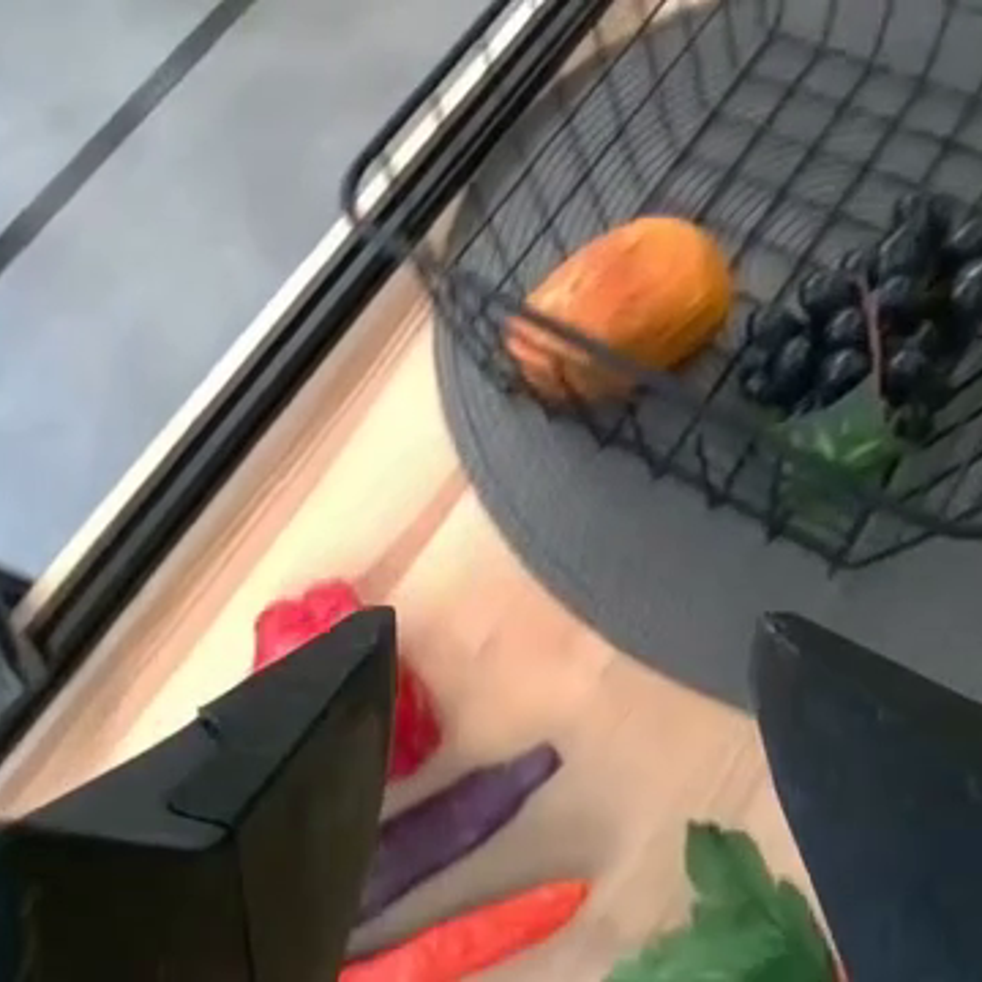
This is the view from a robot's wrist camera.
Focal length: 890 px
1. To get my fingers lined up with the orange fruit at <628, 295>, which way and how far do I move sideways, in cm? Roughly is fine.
3 to the right
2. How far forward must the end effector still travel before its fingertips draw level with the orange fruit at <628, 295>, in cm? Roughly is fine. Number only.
23
